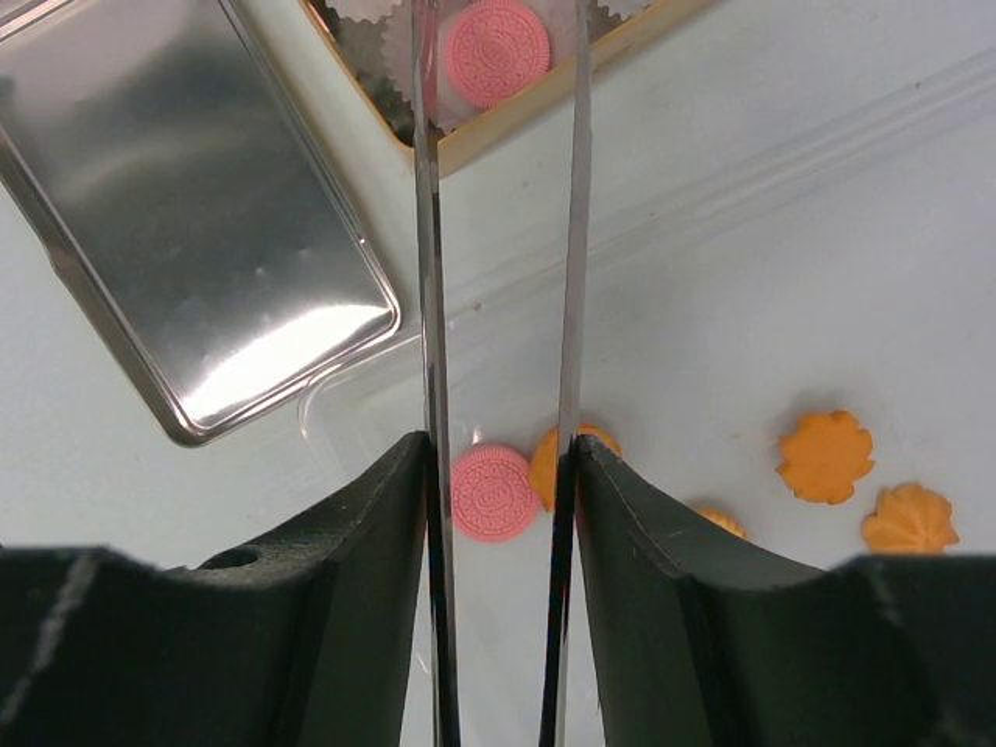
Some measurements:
- Which image direction, right or left, takes a centred tool toward the round orange cookie located at (x=911, y=520)?
Options: right | left
- right
- Would a sideways shift to the camera's left take the gripper toward or away from the round orange cookie located at (x=911, y=520)?
Options: away from | toward
- away from
